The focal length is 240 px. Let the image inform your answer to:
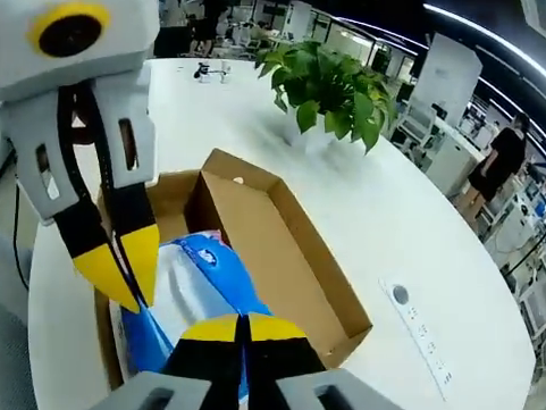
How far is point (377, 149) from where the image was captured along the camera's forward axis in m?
0.84

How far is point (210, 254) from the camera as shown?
0.529ft

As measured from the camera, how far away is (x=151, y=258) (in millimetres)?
109

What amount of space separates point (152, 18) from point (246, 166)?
31.7 centimetres

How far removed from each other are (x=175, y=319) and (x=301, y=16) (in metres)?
7.16

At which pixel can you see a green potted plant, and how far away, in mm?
(326, 72), 448 mm

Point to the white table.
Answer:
[411,236]

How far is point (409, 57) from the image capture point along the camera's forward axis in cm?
414.1

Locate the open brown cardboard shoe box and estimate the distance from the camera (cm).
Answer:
(275,253), 31.8 cm

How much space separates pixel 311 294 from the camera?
1.050 feet

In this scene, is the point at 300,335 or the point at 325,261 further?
the point at 325,261

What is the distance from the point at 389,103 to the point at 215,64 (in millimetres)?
1144

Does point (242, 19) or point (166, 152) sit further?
point (242, 19)

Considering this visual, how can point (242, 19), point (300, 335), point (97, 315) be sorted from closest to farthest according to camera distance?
1. point (300, 335)
2. point (97, 315)
3. point (242, 19)

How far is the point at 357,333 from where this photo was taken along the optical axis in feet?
0.93

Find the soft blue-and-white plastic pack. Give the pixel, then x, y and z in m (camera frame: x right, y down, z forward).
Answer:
[201,287], at (-0.044, 0.053, 0.140)

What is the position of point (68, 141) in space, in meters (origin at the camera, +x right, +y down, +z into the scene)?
(-0.099, -0.033, 0.083)

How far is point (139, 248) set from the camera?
10.5cm

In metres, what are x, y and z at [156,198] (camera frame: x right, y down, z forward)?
(-0.174, -0.011, 0.328)

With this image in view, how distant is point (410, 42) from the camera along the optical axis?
3.98 m

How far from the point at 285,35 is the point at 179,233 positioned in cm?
678.9
